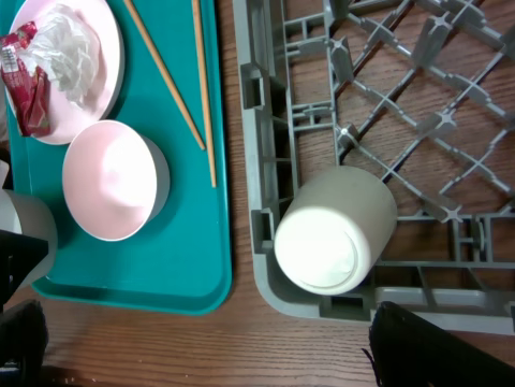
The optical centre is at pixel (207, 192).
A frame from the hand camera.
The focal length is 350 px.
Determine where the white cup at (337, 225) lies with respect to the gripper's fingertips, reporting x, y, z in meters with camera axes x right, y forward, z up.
(0.073, 0.100, 0.016)
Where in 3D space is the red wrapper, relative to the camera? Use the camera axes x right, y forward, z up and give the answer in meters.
(-0.216, 0.417, 0.126)
